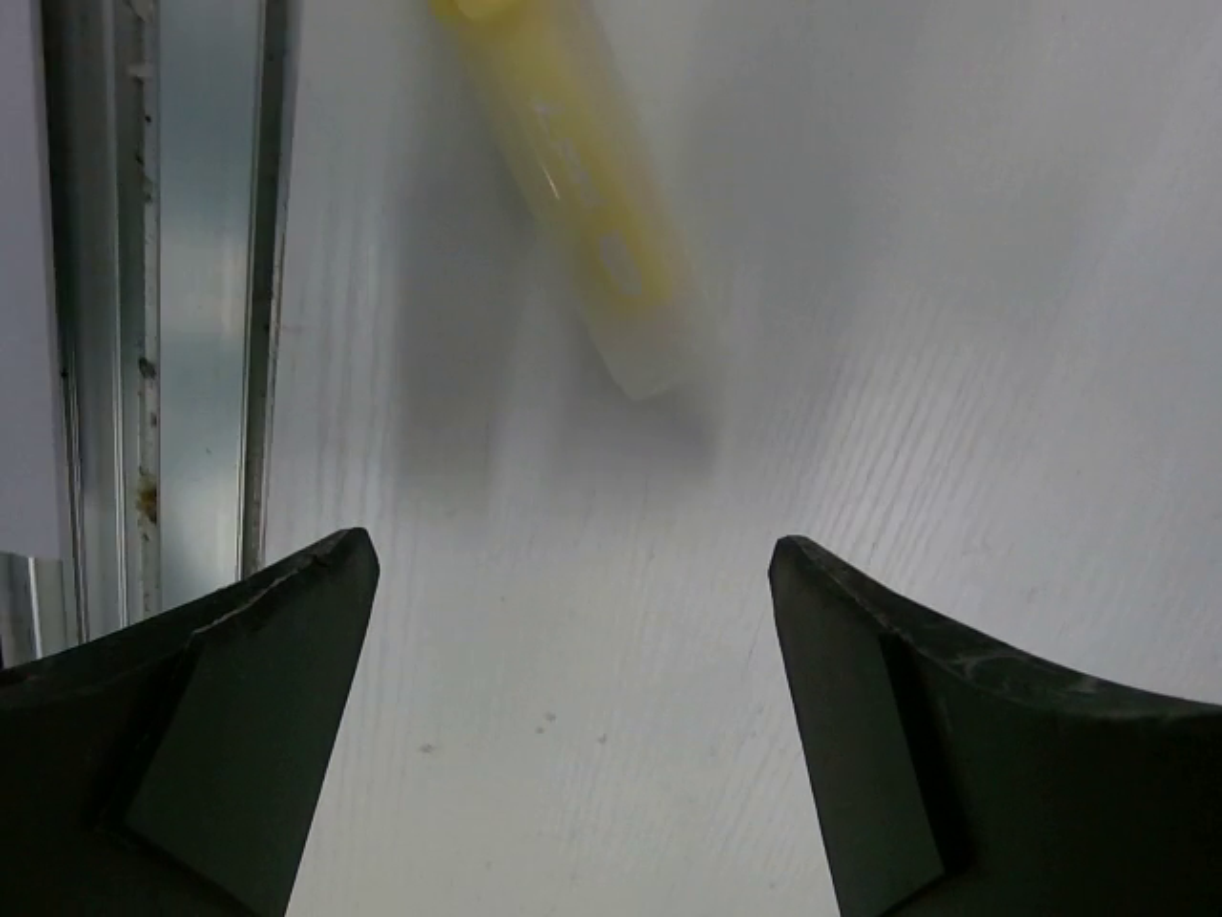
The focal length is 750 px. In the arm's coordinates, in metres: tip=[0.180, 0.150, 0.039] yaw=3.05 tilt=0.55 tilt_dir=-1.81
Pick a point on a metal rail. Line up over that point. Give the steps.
Metal rail: pixel (163, 287)
Where the gripper would land: (564, 498)
Offset right in the picture ≈ -0.086 m
Offset up in the picture ≈ 0.049 m
Picture right, in the arm's axes = (cos(yaw), sin(yaw)) = (cos(3.05), sin(3.05)) = (-0.996, 0.091)
Picture up, in the arm's axes = (-sin(yaw), cos(yaw)) = (-0.091, -0.996)
Move = offset right * picture right + offset up * picture up = -0.086 * (-0.996, 0.091) + 0.049 * (-0.091, -0.996) = (0.081, -0.057) m
Target = tip + move = (0.180, 0.150) + (0.081, -0.057) = (0.261, 0.093) m
Distance to move = sqrt(0.081^2 + (-0.057)^2) = 0.099 m
Lined up to begin with (within 0.02 m)? 0.099 >= 0.02, so no
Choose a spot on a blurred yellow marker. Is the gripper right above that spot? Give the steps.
Blurred yellow marker: pixel (592, 191)
Where the gripper would land: (564, 498)
Offset right in the picture ≈ 0.006 m
Offset up in the picture ≈ 0.068 m
Picture right, in the arm's axes = (cos(yaw), sin(yaw)) = (cos(3.05), sin(3.05)) = (-0.996, 0.091)
Picture up, in the arm's axes = (-sin(yaw), cos(yaw)) = (-0.091, -0.996)
Move = offset right * picture right + offset up * picture up = 0.006 * (-0.996, 0.091) + 0.068 * (-0.091, -0.996) = (-0.012, -0.067) m
Target = tip + move = (0.180, 0.150) + (-0.012, -0.067) = (0.168, 0.083) m
Distance to move = sqrt((-0.012)^2 + (-0.067)^2) = 0.068 m
Lined up (within 0.02 m)? 0.068 >= 0.02, so no
